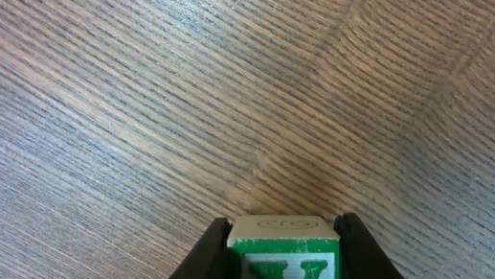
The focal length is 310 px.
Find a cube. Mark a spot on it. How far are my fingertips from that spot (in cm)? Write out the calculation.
Where the fingertips would meet: at (282, 237), depth: about 9.5 cm
Cube: at (285, 245), depth: about 7.6 cm
Ahead = object depth - fingertip depth = 7.6 - 9.5 = -1.9 cm
Right of the fingertips: about 0.1 cm
Down from the fingertips: about -0.5 cm
Straight-line distance = sqrt(ahead^2 + right^2 + down^2) = sqrt((-1.9)^2 + 0.1^2 + (-0.5)^2) = 2.0 cm
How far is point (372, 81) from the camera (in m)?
0.095
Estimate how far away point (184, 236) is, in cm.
11.0
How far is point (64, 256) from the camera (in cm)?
11.7
